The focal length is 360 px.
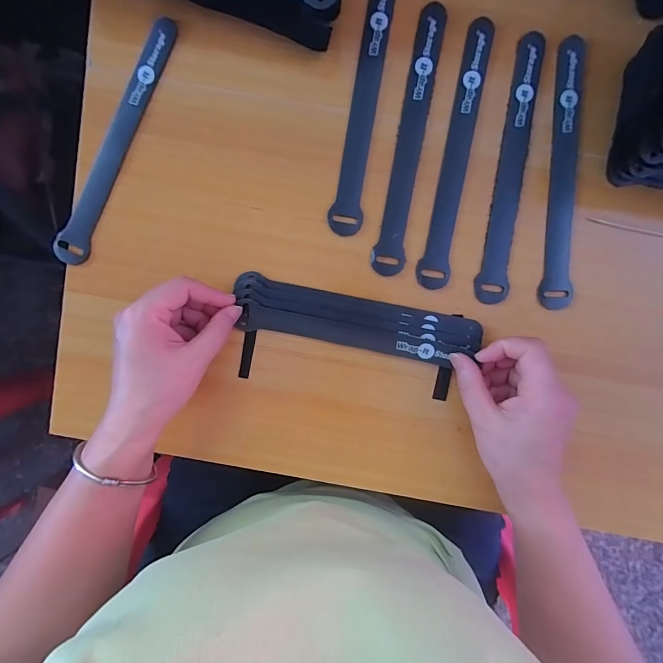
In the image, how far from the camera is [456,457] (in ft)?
0.979

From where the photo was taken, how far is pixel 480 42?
28.5 centimetres

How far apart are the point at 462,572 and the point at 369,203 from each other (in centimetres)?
33.4

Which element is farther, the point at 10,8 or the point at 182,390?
the point at 10,8

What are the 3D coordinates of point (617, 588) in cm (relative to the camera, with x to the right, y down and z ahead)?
(74.4, 67.0, 95.0)

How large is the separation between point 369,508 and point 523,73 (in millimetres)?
379

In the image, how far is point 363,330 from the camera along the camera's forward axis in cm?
29.8

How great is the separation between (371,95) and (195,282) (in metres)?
0.202

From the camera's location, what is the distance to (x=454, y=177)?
0.291m

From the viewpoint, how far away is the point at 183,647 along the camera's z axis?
157 millimetres

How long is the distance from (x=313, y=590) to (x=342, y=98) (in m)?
0.333

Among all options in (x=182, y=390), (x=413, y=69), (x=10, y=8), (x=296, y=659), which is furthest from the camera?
(x=10, y=8)

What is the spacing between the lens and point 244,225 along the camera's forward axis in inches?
11.70

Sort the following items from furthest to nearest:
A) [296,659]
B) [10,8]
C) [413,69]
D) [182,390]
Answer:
[10,8]
[413,69]
[182,390]
[296,659]

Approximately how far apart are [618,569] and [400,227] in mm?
1158

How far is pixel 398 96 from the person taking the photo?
0.945 feet

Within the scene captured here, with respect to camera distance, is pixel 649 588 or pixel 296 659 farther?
pixel 649 588

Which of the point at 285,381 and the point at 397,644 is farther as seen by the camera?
the point at 285,381

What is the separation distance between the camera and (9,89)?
2.367ft

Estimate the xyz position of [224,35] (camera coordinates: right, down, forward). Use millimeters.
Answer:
(-85, -234, 289)

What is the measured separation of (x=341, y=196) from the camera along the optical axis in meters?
0.291

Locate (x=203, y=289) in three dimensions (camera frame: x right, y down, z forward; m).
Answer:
(-0.094, -0.031, 0.267)

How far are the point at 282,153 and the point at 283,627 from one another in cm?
30.8
